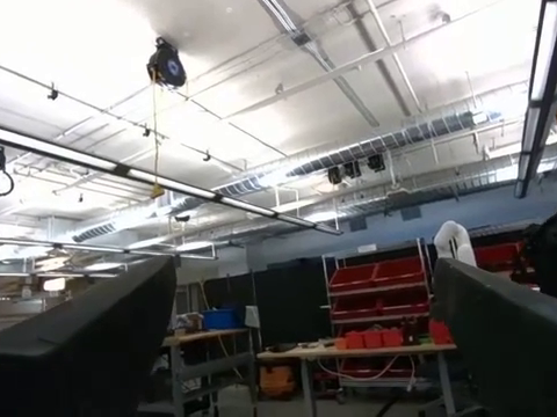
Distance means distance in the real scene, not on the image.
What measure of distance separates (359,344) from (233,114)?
7.785ft

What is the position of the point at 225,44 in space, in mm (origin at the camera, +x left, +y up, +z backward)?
(391, 1217, -2786)

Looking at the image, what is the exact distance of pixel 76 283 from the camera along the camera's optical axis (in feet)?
17.718

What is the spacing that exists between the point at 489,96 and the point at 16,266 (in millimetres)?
6013

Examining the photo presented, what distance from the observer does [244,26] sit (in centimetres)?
263.5

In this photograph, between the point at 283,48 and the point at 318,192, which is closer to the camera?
the point at 283,48

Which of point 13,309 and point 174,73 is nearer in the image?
point 174,73

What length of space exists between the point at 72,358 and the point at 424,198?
548.5 centimetres

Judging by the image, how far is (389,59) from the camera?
3063mm

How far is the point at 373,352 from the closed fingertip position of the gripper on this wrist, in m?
2.987

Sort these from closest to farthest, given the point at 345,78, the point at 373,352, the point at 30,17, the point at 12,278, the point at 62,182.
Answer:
the point at 30,17 < the point at 373,352 < the point at 345,78 < the point at 62,182 < the point at 12,278

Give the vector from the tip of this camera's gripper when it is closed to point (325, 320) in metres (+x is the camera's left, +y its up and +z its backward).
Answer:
(-0.526, -1.256, -4.158)

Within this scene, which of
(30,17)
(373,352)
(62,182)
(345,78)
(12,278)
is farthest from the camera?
(12,278)

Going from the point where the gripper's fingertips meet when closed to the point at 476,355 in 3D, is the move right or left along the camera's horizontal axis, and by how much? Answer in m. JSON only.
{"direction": "right", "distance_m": 0.037}

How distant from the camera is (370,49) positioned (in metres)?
2.959

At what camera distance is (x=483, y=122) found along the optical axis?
3.519 meters

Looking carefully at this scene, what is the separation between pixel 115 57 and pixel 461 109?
299.2cm

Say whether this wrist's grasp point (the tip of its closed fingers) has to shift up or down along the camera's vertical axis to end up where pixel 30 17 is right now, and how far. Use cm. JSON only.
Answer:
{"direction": "up", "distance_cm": 122.8}

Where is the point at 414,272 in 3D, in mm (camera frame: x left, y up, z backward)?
(-1275, -602, -3494)

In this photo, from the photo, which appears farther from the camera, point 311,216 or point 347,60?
point 311,216

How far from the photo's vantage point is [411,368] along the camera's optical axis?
10.238ft

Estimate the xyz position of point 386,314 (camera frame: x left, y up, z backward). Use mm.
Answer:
(-1027, -1004, -3534)

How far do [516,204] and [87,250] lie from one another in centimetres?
594.9

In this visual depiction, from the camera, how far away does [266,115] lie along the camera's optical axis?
3743 millimetres

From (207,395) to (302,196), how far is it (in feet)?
9.132

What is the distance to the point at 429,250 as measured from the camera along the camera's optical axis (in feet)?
11.561

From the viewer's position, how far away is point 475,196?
16.507ft
